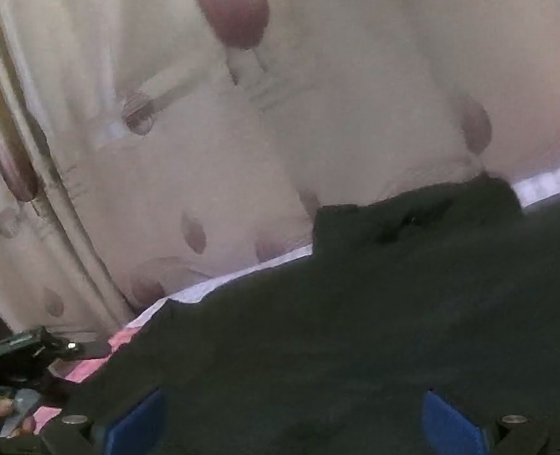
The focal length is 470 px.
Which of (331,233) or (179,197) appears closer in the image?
(331,233)

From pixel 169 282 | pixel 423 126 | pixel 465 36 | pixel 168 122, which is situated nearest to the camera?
pixel 465 36

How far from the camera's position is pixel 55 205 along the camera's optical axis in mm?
832

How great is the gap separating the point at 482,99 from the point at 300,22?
0.786 ft

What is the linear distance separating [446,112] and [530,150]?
112mm

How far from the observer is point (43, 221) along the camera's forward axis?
0.860 m

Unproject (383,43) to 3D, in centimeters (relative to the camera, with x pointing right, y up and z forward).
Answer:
(12.4, 22.8, 54.1)

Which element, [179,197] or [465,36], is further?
[179,197]

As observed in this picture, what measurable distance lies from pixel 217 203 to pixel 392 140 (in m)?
0.313

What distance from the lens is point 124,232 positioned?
84.5cm

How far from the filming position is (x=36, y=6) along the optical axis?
70.6 centimetres

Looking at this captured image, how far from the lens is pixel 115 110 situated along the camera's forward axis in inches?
30.20

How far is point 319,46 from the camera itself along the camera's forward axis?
56.5 cm

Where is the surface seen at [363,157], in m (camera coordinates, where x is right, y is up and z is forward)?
(0.109, 0.093, 0.616)

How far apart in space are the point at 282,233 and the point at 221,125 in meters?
0.194

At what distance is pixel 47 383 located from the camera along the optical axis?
441 mm

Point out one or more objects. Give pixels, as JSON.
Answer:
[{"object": "large black garment", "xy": [460, 320]}]

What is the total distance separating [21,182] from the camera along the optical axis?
0.841 meters
